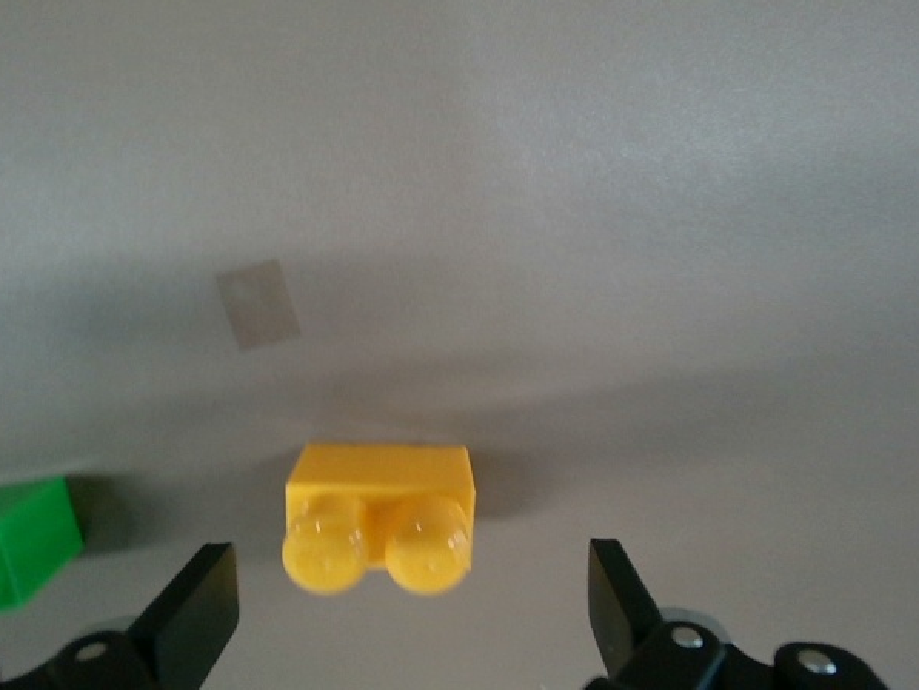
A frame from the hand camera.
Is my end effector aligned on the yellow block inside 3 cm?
Yep.

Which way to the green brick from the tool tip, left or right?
left

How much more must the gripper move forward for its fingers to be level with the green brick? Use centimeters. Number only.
3.0

